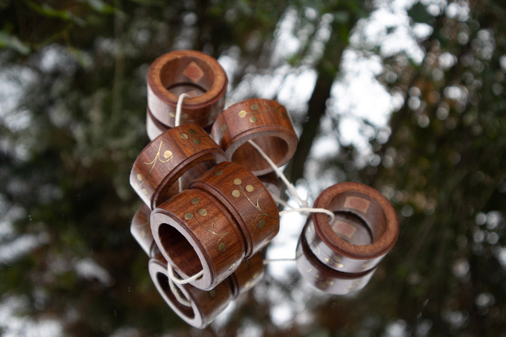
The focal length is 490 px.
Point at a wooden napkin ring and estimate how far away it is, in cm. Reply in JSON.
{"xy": [198, 237], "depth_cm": 23.2}
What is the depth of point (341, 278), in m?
0.30
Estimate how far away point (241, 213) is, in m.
0.24
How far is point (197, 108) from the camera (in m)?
0.28
